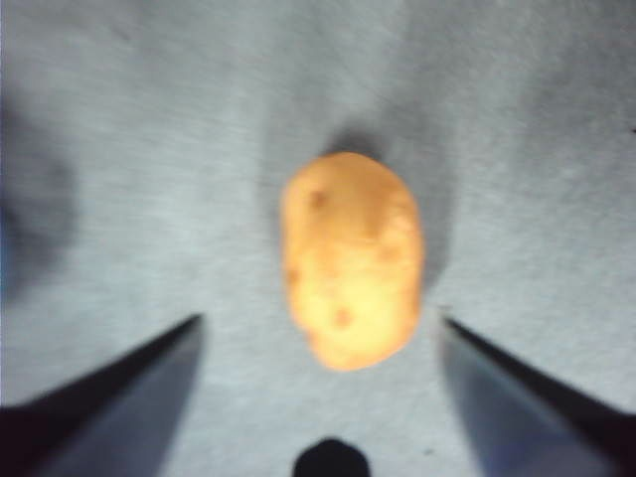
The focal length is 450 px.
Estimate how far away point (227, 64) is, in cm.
22.5
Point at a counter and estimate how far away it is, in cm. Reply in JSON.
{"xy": [149, 149], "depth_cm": 23.9}
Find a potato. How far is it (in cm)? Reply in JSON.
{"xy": [352, 259], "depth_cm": 16.9}
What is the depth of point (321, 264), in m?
0.173
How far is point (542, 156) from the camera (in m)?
0.211
